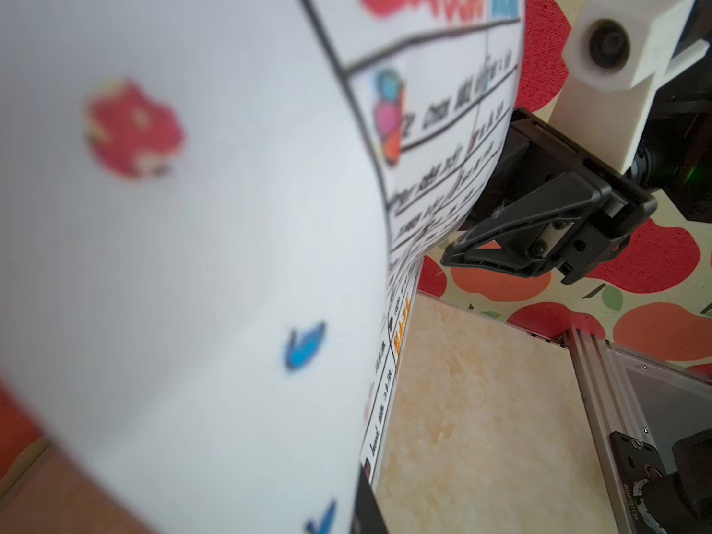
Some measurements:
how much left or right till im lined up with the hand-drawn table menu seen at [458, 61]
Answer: 0.025 meters right
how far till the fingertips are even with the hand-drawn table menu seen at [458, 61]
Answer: 0.012 meters
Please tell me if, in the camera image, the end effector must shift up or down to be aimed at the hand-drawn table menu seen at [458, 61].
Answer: up
